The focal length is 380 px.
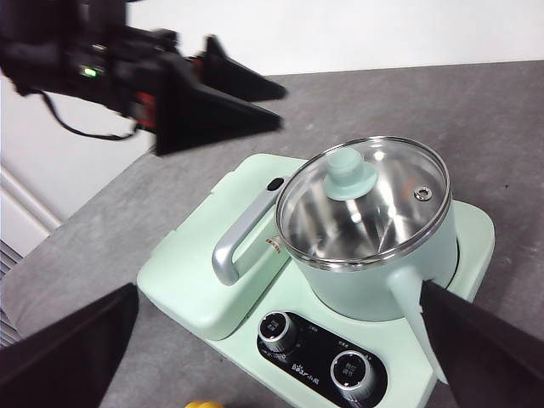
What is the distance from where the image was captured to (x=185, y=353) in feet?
1.558

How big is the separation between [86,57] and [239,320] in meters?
0.275

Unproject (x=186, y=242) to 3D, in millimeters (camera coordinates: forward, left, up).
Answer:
(482, 116, -50)

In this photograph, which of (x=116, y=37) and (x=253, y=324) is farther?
(x=253, y=324)

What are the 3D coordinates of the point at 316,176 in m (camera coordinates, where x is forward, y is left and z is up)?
(0.396, -0.039, 0.027)

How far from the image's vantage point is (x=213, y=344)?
1.319 ft

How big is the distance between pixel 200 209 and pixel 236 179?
66mm

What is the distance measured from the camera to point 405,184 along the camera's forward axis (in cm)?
33.9

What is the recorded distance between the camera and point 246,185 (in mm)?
519

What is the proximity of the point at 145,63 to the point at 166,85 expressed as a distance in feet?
0.064

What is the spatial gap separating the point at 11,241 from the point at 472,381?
1662 mm

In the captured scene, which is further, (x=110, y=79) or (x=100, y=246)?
(x=100, y=246)

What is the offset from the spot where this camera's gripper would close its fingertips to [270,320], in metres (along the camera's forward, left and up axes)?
(0.246, 0.009, -0.084)

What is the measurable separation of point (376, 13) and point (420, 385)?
665 mm

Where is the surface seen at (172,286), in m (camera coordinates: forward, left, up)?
(0.437, 0.121, -0.095)

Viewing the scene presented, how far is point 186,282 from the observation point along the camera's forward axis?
1.416 feet

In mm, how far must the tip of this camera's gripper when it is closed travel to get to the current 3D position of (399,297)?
198

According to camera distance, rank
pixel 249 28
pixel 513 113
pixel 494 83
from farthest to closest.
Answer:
1. pixel 249 28
2. pixel 494 83
3. pixel 513 113

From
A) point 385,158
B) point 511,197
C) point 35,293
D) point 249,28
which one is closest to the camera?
point 385,158

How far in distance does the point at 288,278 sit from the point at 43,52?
0.300 metres

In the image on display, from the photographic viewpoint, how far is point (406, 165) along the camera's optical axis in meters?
0.351

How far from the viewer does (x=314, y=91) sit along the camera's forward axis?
33.39 inches

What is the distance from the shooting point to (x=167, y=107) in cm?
25.8

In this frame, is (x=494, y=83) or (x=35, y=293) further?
(x=35, y=293)

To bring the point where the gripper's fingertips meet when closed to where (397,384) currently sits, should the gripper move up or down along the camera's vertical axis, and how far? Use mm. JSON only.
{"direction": "down", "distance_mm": 115}

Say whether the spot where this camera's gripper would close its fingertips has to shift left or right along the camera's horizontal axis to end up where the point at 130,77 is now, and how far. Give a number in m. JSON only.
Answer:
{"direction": "left", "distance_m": 0.100}

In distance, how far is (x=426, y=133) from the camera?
0.597 metres
